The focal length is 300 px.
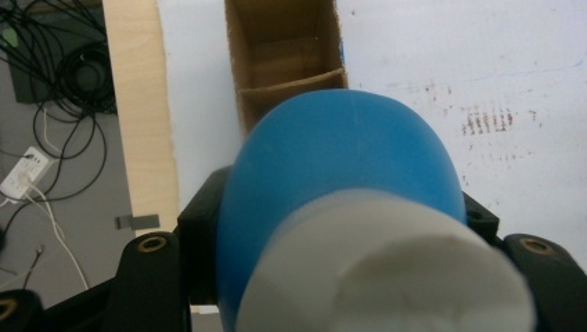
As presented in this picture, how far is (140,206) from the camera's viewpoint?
46.2 centimetres

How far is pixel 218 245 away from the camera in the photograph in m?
0.09

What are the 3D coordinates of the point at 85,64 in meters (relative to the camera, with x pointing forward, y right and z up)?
(1.093, -0.764, 0.376)

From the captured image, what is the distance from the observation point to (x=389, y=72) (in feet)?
1.41

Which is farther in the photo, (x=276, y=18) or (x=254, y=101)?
(x=276, y=18)

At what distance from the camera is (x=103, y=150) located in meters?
1.14

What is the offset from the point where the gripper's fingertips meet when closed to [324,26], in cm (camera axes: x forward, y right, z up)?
(21.9, 2.5, 16.3)

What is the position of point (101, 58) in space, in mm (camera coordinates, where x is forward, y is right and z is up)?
(1091, -701, 396)

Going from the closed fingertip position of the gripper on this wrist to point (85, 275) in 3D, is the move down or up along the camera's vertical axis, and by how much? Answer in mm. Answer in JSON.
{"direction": "down", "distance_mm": 420}

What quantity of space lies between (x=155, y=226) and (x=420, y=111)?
1.415ft

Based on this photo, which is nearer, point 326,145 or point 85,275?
point 326,145

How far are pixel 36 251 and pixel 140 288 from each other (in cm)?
150.2

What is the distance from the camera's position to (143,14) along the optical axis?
1.449 ft

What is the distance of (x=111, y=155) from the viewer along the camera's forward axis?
114.0 cm

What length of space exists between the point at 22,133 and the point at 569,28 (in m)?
1.61

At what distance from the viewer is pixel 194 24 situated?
0.43 m

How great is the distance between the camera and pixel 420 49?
428mm

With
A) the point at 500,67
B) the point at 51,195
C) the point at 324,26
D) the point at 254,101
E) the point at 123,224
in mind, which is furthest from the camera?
the point at 51,195

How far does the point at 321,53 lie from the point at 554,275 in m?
0.38

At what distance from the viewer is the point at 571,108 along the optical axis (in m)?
0.43

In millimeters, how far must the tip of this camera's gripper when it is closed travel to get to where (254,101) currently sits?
191

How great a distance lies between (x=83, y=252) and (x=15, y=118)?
578 mm

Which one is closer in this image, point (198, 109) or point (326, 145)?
point (326, 145)

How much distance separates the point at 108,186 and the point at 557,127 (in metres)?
1.31

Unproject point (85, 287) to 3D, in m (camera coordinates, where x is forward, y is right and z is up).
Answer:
(1.169, -0.818, -0.472)

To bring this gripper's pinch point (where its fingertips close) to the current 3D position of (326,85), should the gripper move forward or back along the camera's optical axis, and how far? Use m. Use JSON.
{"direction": "forward", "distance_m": 0.165}

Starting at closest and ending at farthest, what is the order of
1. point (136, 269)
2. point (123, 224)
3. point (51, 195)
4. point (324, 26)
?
point (136, 269), point (324, 26), point (123, 224), point (51, 195)
